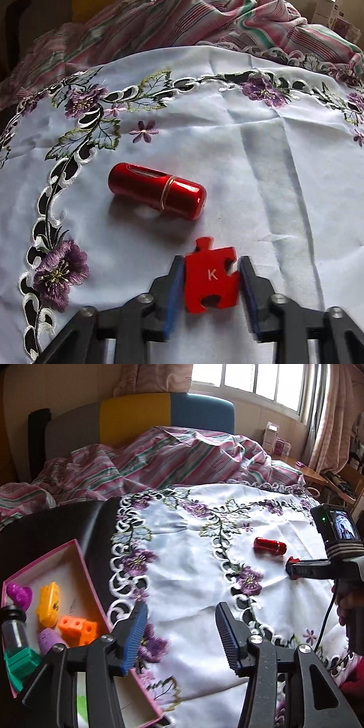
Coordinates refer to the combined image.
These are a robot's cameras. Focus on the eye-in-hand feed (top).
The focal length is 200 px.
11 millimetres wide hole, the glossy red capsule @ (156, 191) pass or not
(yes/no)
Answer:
no
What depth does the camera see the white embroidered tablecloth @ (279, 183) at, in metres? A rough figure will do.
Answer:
That's 0.15 metres.
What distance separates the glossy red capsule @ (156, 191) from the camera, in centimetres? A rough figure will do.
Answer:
12 centimetres from the camera.
